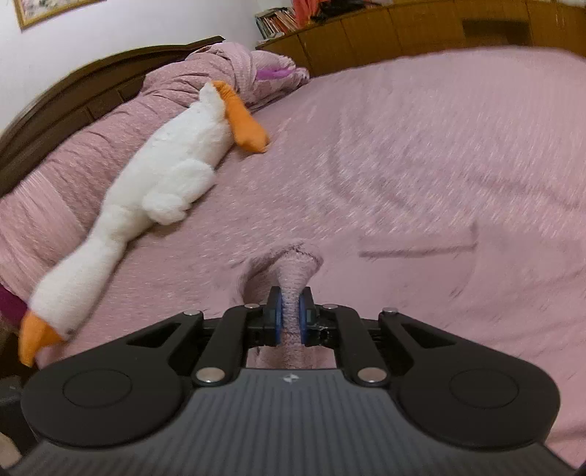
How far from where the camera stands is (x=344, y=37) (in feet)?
5.524

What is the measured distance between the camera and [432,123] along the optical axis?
46.1 cm

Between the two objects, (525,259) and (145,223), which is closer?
(525,259)

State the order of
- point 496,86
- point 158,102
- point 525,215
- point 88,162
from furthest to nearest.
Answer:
point 158,102 → point 88,162 → point 496,86 → point 525,215

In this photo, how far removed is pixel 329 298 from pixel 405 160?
268mm

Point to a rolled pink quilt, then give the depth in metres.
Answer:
(92, 138), 0.607 metres

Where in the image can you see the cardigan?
(296, 270)

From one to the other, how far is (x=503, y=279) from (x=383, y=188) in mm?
221

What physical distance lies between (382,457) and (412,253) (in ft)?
0.862

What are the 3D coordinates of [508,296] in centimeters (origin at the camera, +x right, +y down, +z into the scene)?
(18.4, 5.5, 17.8)

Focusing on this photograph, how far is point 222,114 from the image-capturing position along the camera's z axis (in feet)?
2.377

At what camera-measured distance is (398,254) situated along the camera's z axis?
27.8cm

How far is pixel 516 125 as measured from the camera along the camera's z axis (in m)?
0.345

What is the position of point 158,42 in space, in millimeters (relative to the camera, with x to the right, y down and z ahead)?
(-857, -1190, 1238)

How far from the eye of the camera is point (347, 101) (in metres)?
0.750

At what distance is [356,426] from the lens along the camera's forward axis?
0.134 feet

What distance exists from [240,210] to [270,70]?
96.4cm

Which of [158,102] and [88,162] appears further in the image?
[158,102]

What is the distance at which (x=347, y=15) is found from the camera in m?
1.553
